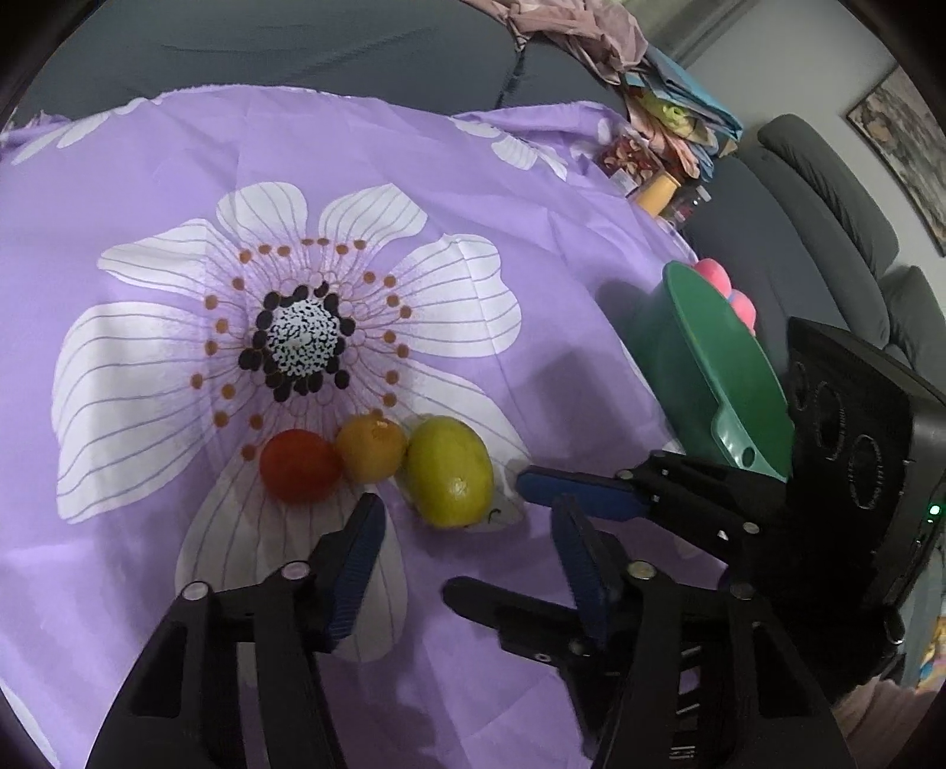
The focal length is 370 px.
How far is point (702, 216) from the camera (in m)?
0.617
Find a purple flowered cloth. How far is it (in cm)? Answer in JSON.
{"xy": [224, 268], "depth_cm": 11.6}
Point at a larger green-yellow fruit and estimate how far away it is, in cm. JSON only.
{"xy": [448, 468], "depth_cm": 12.8}
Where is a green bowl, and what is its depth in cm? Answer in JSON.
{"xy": [714, 383], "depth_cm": 17.2}
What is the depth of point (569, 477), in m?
0.149
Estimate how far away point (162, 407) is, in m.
0.097
